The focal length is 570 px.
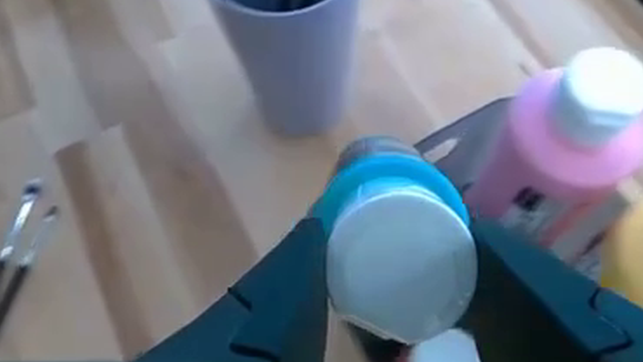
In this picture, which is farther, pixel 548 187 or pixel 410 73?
pixel 410 73

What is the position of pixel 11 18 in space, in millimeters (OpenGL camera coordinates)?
(-222, 117, -404)

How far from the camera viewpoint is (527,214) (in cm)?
22.7

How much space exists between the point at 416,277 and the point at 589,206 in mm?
141

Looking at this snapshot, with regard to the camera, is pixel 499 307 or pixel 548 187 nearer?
pixel 499 307

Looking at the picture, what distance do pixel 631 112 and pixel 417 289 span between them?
11.7 centimetres

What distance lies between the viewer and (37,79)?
0.383 m

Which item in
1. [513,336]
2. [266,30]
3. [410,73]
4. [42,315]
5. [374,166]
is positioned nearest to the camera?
[513,336]

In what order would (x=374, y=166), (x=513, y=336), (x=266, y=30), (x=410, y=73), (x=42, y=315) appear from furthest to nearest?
(x=410, y=73) → (x=42, y=315) → (x=266, y=30) → (x=374, y=166) → (x=513, y=336)

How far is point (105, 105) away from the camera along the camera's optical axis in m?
0.373

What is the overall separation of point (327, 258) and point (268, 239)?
0.240 metres

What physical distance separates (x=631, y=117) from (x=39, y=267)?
314 millimetres

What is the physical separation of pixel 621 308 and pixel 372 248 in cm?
4.0

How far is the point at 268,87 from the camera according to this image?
303 mm

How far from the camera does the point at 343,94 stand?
339 millimetres

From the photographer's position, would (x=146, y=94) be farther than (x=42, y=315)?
Yes

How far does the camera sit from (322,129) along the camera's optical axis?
0.355 metres

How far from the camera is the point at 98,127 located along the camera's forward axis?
367 millimetres

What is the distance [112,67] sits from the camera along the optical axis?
1.261 feet

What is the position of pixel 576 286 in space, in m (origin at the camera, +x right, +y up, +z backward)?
(0.034, -0.014, -0.074)

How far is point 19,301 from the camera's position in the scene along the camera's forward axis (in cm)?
32.7

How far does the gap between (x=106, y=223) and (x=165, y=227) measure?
36 mm

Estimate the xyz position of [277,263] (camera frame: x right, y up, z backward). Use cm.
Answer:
(-0.6, -1.2, -8.3)
